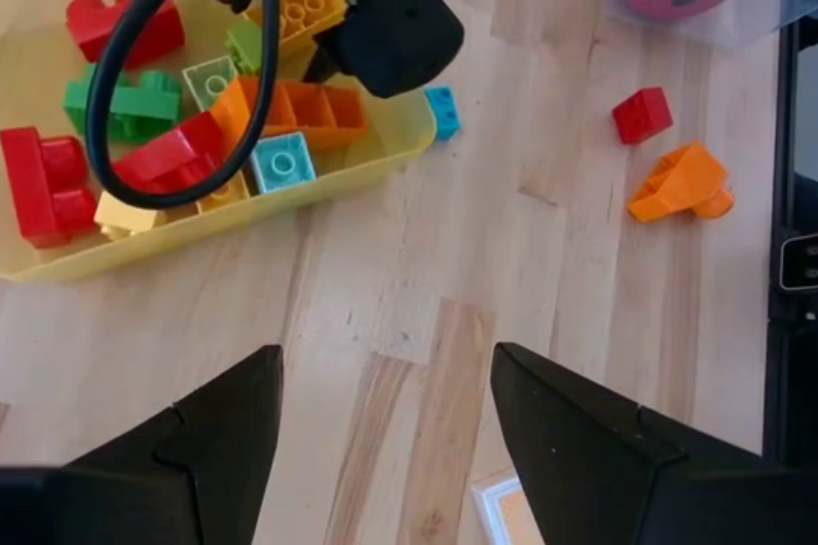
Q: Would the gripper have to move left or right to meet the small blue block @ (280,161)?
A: Left.
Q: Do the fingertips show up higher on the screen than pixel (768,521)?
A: Yes.
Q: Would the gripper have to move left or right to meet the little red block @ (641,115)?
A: Right.
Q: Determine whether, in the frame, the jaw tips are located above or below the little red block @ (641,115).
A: Below.
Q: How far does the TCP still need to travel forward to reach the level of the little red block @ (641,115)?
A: About 29.8 cm.
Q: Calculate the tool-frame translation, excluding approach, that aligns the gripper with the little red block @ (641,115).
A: 21.4 cm to the right and 4.5 cm up.
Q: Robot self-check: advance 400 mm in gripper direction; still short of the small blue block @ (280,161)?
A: No.
